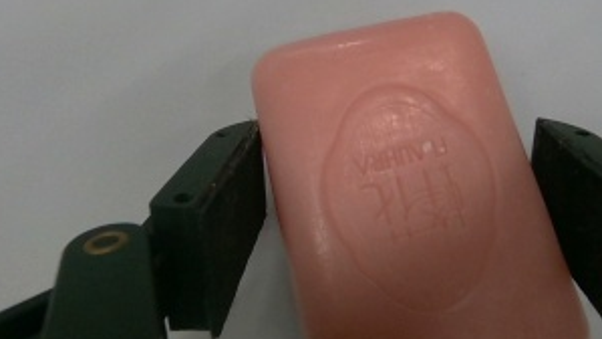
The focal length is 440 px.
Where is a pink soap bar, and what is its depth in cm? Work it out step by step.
Location: (433, 285)
Edges: (285, 235), (534, 180)
Apparent size = √((534 - 285)² + (235 - 180)²) = 255 px
Actual size ≈ 5.1 cm
Depth = focal length · actual size / apparent size = 440 · 5.1 / 255 = 8.8 cm
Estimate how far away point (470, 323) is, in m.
0.079
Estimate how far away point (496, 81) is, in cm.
9.5
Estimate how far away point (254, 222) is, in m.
0.089
